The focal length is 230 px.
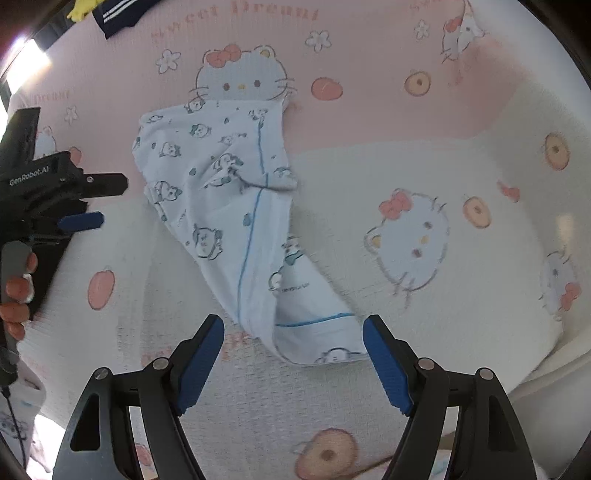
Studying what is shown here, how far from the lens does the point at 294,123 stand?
0.356 m

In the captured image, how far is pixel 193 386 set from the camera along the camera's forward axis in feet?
0.236

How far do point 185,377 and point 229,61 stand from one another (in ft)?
1.602

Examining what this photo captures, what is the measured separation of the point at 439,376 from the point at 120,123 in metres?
0.552

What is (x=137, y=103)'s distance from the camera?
0.296 metres

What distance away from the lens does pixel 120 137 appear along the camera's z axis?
1.009ft

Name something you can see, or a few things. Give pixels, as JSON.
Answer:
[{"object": "blue-edged hem", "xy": [317, 332]}]

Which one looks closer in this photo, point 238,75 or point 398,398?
point 398,398

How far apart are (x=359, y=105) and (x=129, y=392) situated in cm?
48.2

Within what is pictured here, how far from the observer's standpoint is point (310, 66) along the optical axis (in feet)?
1.094

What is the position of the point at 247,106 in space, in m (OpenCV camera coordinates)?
(-0.087, -0.267, 0.353)

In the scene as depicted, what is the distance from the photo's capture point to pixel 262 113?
344 mm

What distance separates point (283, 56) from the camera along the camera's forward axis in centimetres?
32.3

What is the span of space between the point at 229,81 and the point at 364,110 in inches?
10.42

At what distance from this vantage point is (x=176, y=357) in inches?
2.96

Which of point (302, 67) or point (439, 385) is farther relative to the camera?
point (302, 67)

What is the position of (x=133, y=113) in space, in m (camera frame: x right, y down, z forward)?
(-0.315, -0.269, 0.301)

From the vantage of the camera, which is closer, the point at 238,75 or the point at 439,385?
the point at 439,385
